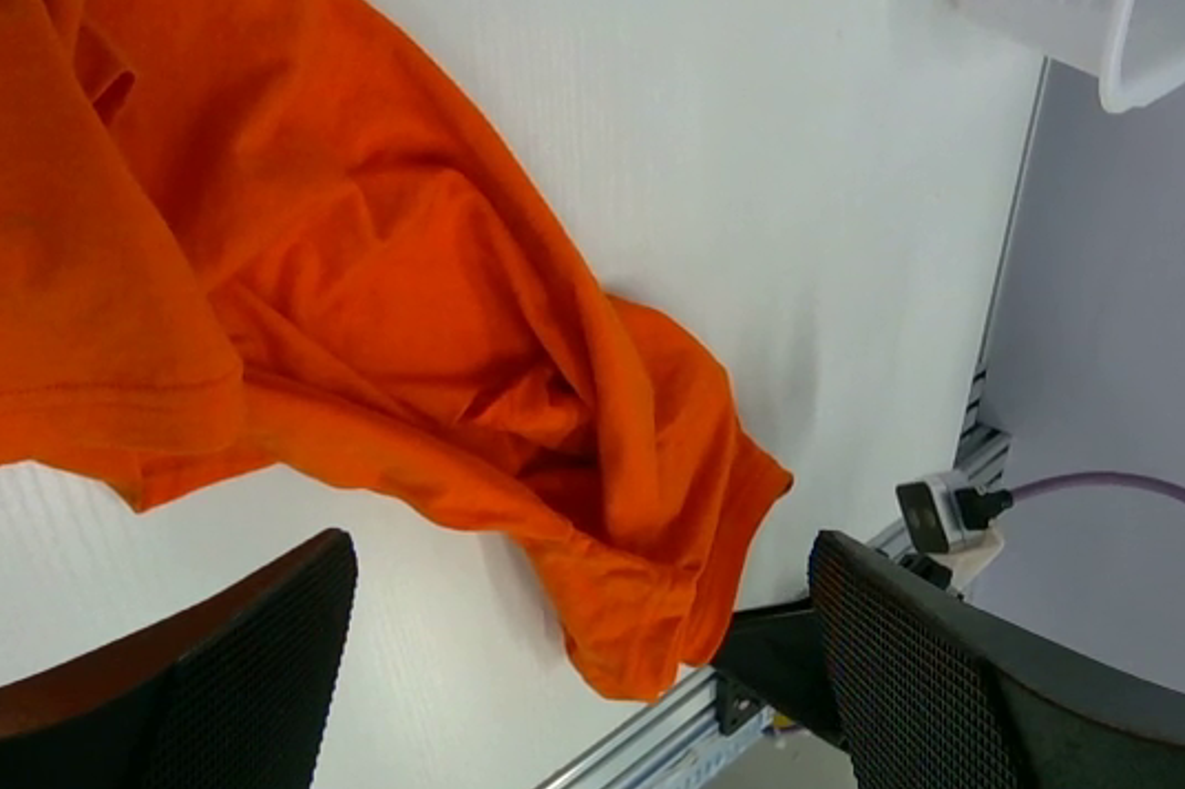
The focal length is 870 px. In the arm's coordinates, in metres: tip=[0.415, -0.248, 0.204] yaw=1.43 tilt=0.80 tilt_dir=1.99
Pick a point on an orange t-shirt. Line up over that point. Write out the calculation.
Orange t-shirt: pixel (211, 239)
Spot straight below the gripper: (211, 297)
Offset right in the picture ≈ -0.001 m
Offset up in the picture ≈ 0.020 m
Picture right, in the arm's axes = (cos(yaw), sin(yaw)) = (cos(1.43), sin(1.43)) = (0.140, 0.990)
Picture up, in the arm's axes = (-sin(yaw), cos(yaw)) = (-0.990, 0.140)
Move = offset right × picture right + offset up × picture up = -0.001 × (0.140, 0.990) + 0.020 × (-0.990, 0.140) = (-0.020, 0.002) m
New position = tip + move = (0.415, -0.248) + (-0.020, 0.002) = (0.395, -0.246) m
Distance to move = √((-0.020)² + 0.002²) = 0.02010 m
Lined up to begin with (within 0.02 m)? 0.02010 ≥ 0.02, so no
